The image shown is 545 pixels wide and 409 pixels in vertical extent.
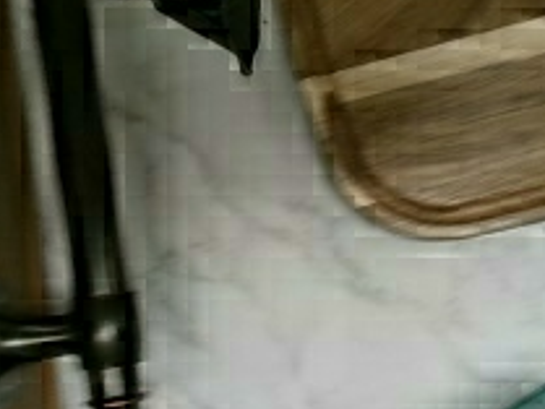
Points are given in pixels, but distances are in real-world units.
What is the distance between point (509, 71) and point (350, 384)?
0.163 meters

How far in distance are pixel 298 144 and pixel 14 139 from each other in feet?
0.432

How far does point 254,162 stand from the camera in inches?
15.23

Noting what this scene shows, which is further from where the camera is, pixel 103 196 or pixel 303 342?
pixel 303 342

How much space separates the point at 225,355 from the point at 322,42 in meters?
0.154

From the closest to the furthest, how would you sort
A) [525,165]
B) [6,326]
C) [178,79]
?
[6,326]
[525,165]
[178,79]

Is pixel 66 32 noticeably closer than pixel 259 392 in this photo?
Yes

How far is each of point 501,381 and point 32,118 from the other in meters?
0.256

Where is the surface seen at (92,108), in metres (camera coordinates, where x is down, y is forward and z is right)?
(-0.037, 0.309, -0.068)

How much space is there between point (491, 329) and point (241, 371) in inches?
4.74

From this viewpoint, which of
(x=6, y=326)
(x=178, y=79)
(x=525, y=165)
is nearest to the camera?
(x=6, y=326)

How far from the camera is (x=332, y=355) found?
0.380 m

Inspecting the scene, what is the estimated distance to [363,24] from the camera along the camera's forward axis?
0.372 meters

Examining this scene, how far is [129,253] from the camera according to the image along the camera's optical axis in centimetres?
38.9

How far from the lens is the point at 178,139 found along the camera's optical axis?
0.390 metres

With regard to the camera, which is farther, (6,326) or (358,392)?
(358,392)

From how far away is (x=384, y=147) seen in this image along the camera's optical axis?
369mm

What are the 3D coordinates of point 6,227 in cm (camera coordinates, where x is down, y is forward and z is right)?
(1.0, 35.4, -11.6)

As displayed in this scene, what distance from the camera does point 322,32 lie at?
37.3 centimetres

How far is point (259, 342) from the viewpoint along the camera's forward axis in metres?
0.383

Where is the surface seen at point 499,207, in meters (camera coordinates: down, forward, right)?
(0.001, 0.366, 0.104)

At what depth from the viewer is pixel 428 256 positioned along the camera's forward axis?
1.243ft

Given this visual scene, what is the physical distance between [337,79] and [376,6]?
0.124ft
